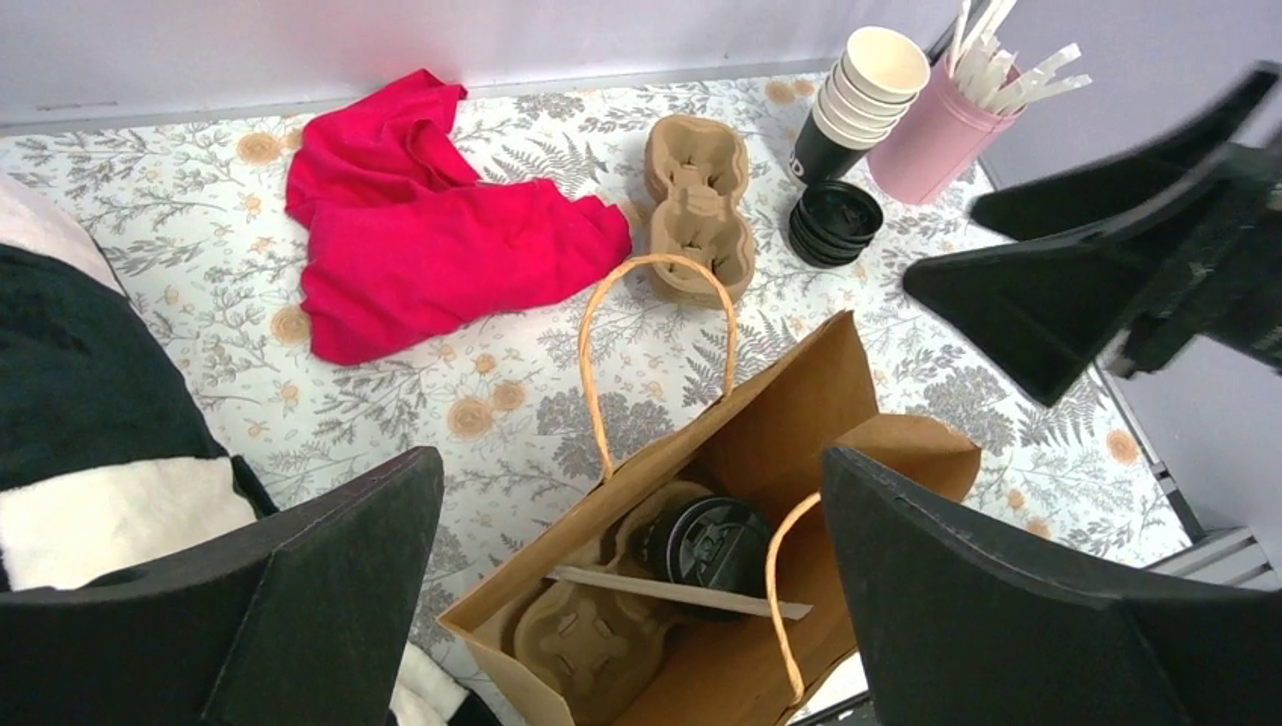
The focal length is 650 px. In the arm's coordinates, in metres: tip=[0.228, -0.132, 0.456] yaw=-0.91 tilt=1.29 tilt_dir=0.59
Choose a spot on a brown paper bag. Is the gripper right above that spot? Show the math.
Brown paper bag: pixel (803, 409)
Spot straight below the gripper: (522, 591)
Gap right in the image ≈ 0.153 m
Gap up in the image ≈ 0.095 m
Image right, in the arm's axes = (cos(yaw), sin(yaw)) = (cos(-0.91), sin(-0.91)) = (0.614, -0.790)
Image up, in the arm's axes = (-sin(yaw), cos(yaw)) = (0.790, 0.614)
Move = gap right × image right + gap up × image up = 0.153 × (0.614, -0.790) + 0.095 × (0.790, 0.614) = (0.169, -0.063) m
New position = tip + move = (0.228, -0.132) + (0.169, -0.063) = (0.397, -0.195) m
Length of the move = √(0.169² + (-0.063)²) = 0.180 m
Lined up (within 0.02 m)? 0.180 ≥ 0.02, so no
